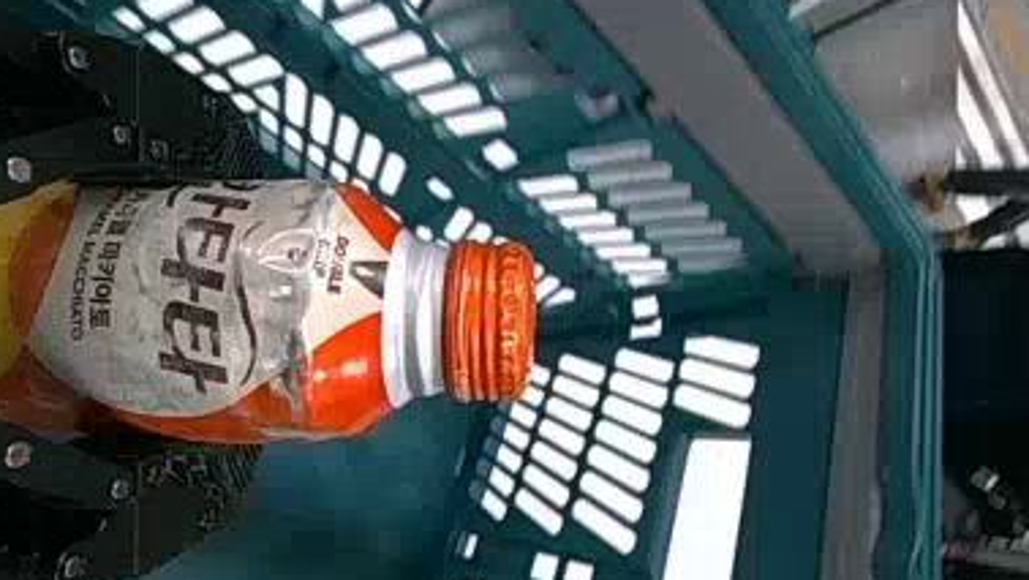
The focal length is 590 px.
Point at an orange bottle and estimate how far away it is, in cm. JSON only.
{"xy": [232, 311], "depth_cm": 12.3}
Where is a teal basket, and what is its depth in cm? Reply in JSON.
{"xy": [559, 129], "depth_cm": 22.5}
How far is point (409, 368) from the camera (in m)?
0.130
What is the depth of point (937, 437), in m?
0.194
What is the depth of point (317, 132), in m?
0.278
